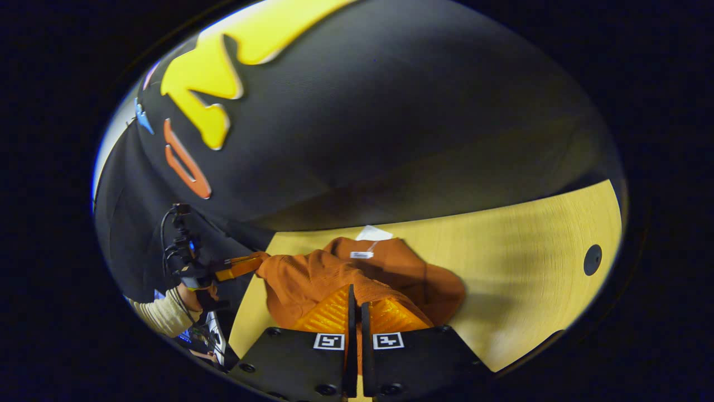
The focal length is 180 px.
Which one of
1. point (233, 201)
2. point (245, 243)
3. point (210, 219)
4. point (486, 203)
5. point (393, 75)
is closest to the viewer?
point (393, 75)

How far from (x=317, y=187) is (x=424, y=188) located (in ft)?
0.473

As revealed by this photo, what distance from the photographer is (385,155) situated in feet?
0.556

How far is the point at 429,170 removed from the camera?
0.178 m

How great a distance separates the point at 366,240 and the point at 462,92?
327 millimetres

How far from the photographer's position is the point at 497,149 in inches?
4.94

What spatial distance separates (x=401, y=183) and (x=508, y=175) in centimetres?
13.5

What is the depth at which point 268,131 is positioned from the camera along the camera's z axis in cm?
16.2

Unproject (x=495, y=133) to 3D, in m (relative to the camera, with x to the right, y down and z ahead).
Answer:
(0.120, -0.071, 0.110)

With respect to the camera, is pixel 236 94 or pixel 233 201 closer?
pixel 236 94

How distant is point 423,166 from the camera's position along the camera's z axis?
174mm

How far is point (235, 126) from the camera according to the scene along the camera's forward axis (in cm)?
15.9

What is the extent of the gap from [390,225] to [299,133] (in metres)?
0.269

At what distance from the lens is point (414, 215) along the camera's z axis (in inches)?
11.75

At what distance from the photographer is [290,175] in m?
0.229

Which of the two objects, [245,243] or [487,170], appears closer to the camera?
[487,170]

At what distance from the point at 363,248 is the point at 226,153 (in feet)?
1.041

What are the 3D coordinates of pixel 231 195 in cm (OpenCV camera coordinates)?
(-29.9, -2.6, 34.5)

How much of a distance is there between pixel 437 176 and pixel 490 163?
0.064m

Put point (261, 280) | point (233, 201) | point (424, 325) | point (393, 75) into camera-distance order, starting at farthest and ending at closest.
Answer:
1. point (261, 280)
2. point (233, 201)
3. point (393, 75)
4. point (424, 325)

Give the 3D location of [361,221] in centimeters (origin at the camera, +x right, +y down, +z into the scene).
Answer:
(0.6, 3.9, 37.3)

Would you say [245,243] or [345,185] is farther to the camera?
[245,243]

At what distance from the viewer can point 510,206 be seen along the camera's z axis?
21.4 cm
